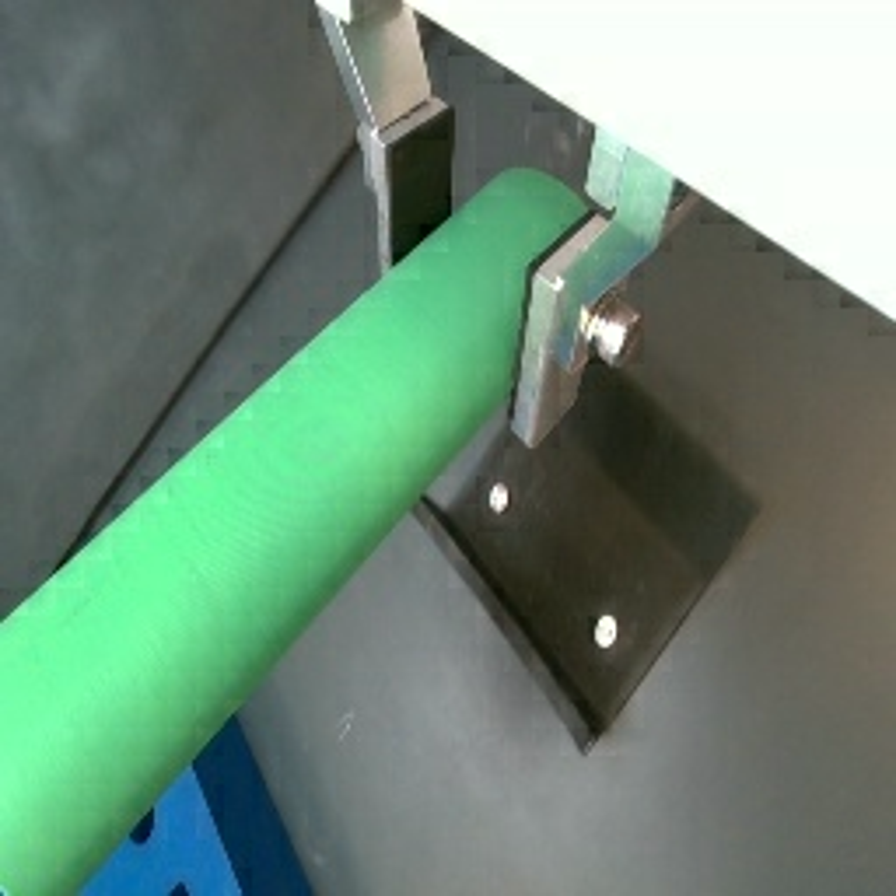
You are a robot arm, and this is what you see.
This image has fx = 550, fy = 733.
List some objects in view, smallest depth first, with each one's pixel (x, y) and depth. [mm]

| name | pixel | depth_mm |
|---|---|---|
| blue perforated part | [183, 852] | 277 |
| black metal bracket | [586, 547] | 282 |

